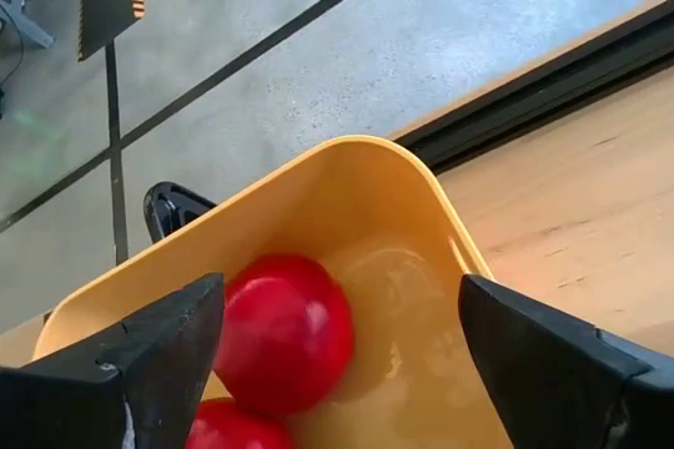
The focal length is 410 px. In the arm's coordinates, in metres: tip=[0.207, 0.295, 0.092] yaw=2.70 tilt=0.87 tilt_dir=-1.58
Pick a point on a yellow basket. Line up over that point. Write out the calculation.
Yellow basket: pixel (397, 157)
Where the gripper would land: (416, 345)
Error right in the picture ≈ 0.015 m, after correcting for the viewing angle (in raw pixels, the point is left of the landing spot)
Error up in the picture ≈ 0.057 m
Picture right, in the arm's axes = (cos(yaw), sin(yaw)) = (cos(2.70), sin(2.70)) = (-0.904, 0.427)
Picture up, in the arm's axes = (-sin(yaw), cos(yaw)) = (-0.427, -0.904)
Move = error right × picture right + error up × picture up = 0.015 × (-0.904, 0.427) + 0.057 × (-0.427, -0.904) = (-0.038, -0.045) m
Goal = tip + move = (0.207, 0.295) + (-0.038, -0.045) = (0.169, 0.250) m
Length of the move = √((-0.038)² + (-0.045)²) = 0.059 m
Lined up already (within 0.02 m)? 0.059 ≥ 0.02, so no
